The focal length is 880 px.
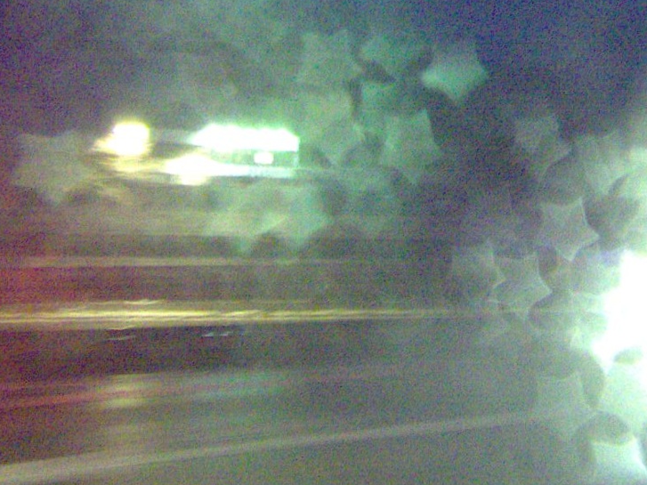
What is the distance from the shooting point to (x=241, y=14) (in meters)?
25.3

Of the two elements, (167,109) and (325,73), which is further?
(325,73)

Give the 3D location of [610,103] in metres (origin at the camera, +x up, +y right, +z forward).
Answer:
(5.24, 11.35, 33.50)

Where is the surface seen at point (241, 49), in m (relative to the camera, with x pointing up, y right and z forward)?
(5.52, -2.41, 26.11)

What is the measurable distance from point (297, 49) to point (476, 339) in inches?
719

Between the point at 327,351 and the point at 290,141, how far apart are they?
19.2 m

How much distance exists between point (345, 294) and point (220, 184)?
17.9 m

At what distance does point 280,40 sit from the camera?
1021 inches

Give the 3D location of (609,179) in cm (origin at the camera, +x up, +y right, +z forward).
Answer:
(239, 1142, 3402)

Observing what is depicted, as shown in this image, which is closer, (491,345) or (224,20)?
(491,345)

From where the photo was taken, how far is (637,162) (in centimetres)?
3158

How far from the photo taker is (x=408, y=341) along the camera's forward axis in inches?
360

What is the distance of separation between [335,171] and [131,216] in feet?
58.0

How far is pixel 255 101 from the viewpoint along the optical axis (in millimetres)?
26404

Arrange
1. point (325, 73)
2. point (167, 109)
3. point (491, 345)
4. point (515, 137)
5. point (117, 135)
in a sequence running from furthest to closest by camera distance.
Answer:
1. point (117, 135)
2. point (515, 137)
3. point (325, 73)
4. point (167, 109)
5. point (491, 345)

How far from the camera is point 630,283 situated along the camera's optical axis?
33.6 ft

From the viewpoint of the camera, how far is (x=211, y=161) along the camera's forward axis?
28825mm

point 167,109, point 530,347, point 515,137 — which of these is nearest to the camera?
point 530,347

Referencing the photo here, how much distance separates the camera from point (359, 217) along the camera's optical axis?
1764 inches

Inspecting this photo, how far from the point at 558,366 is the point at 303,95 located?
67.0ft

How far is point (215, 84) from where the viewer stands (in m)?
24.9

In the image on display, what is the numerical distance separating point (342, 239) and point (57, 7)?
929 inches

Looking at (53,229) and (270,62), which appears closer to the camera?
(270,62)
